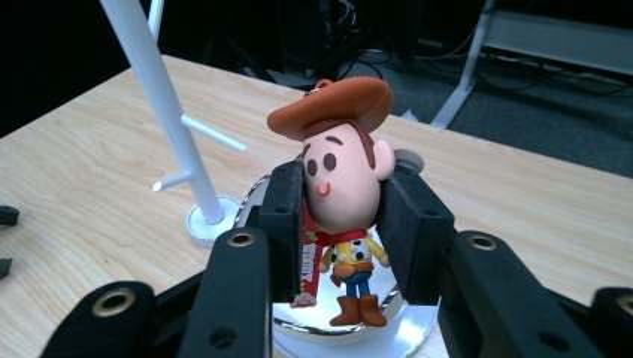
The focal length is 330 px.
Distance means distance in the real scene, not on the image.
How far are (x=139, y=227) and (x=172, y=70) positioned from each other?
13.92 inches

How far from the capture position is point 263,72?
58.51 inches

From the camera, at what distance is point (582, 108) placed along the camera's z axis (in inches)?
57.47

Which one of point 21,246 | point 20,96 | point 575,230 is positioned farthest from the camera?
point 20,96

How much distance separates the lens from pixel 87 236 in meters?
0.347

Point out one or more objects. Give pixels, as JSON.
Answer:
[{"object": "red strap", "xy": [309, 261]}]

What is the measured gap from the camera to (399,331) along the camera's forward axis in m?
0.249

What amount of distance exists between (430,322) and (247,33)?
1.499 metres

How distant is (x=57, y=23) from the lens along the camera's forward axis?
79.8 cm

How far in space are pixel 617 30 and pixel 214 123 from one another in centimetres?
150.4

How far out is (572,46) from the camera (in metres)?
1.259

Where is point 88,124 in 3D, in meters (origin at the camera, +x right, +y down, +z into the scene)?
(-0.347, -0.083, 0.492)

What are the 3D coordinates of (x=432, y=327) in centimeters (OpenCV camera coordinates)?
(9.0, 11.6, 25.1)

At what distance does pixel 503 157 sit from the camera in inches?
15.24

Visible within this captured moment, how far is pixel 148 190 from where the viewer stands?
0.387 metres

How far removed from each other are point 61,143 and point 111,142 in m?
0.074

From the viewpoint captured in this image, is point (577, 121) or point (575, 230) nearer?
point (575, 230)

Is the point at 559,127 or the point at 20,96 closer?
the point at 20,96
